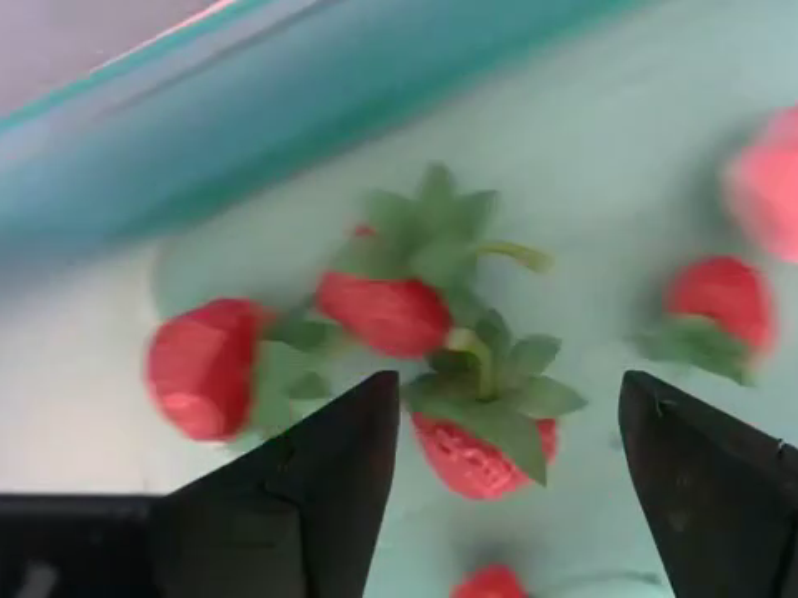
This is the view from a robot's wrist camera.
If the aim is to nudge the strawberry located at 717,331 so it ends up further from the small red fruit located at 203,346, should the gripper contact the strawberry located at 717,331 on its right or left side from the camera's perspective?

Left.

Which appears later when sweeping across the photo from right to left, the small red fruit located at 203,346 or the strawberry located at 717,331?

The small red fruit.

